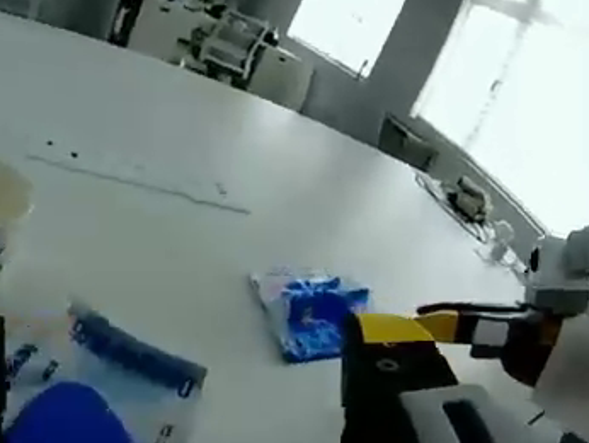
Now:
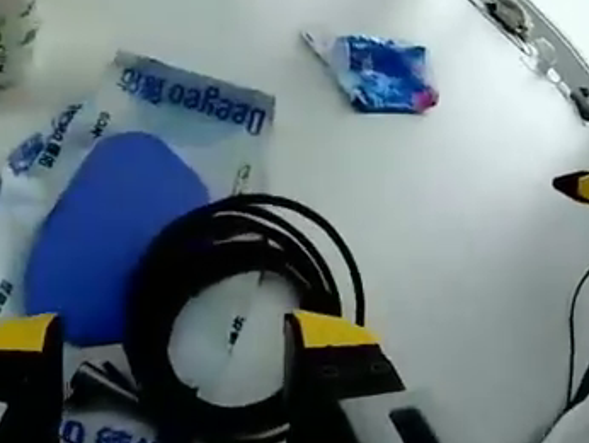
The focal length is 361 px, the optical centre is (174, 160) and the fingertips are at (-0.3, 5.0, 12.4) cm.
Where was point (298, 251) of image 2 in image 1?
out of view
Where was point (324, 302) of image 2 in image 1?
out of view
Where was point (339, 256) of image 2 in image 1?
out of view
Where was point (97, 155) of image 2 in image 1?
[44, 400]
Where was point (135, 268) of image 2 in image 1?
out of view
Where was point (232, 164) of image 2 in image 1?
[157, 424]
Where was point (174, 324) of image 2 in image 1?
out of view
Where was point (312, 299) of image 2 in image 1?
out of view
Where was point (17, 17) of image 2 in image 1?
out of view
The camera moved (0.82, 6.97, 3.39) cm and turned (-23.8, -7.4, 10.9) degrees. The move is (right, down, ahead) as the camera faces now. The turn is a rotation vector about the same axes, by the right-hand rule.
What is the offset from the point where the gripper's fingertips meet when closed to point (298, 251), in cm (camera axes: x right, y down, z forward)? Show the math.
In image 1: out of view, so can't triangulate
Estimated depth ~ 16.2 cm
Right of the camera ~ 5.9 cm
Down from the camera ~ 4.3 cm
From the fingertips = (right, down, depth) - fingertips = (5.9, 4.3, 16.2) - (-0.3, 5.0, 12.4) = (6.2, -0.7, 3.8) cm
Between the fingers? no
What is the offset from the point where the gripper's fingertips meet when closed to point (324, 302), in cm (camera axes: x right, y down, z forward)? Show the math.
In image 1: out of view, so can't triangulate
Estimated depth ~ 14.9 cm
Right of the camera ~ 7.0 cm
Down from the camera ~ 6.6 cm
From the fingertips = (right, down, depth) - fingertips = (7.0, 6.6, 14.9) - (-0.3, 5.0, 12.4) = (7.3, 1.6, 2.5) cm
Between the fingers? no
